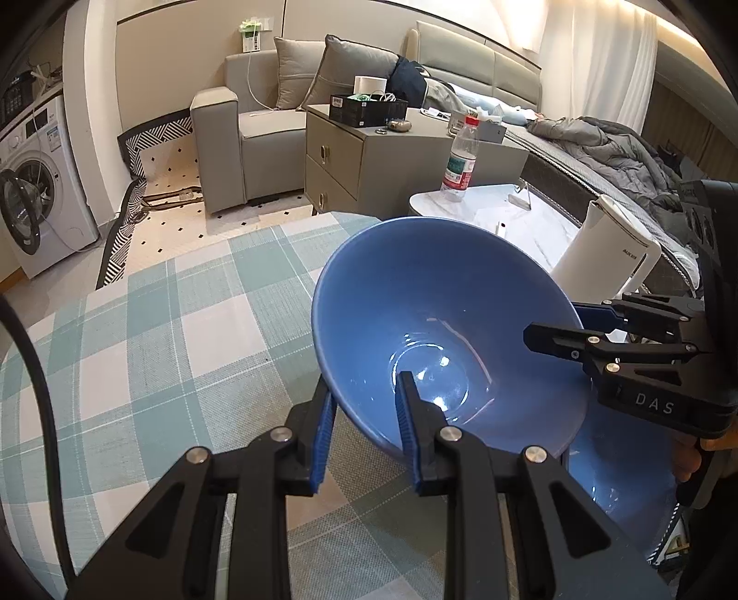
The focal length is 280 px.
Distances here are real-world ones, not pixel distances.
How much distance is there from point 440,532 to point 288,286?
0.893 ft

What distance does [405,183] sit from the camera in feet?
2.287

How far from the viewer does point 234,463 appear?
67 millimetres

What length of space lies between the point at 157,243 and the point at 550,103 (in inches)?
146.16

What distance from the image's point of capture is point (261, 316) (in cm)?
26.4

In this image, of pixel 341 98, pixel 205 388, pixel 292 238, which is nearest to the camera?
pixel 205 388

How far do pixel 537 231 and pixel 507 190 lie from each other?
0.793ft

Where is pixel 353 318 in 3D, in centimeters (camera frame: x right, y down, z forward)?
(-0.8, 0.7, 16.1)

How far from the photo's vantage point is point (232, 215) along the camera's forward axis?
111.5 cm

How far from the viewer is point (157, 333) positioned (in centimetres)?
23.1

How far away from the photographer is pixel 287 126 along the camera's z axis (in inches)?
39.10

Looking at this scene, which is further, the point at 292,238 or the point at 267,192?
the point at 267,192

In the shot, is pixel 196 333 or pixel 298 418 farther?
pixel 196 333

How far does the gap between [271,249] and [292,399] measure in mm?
193

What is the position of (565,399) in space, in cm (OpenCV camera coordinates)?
(11.7, 5.4, 12.9)

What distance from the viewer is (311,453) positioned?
0.073m

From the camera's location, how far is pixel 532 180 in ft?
3.910
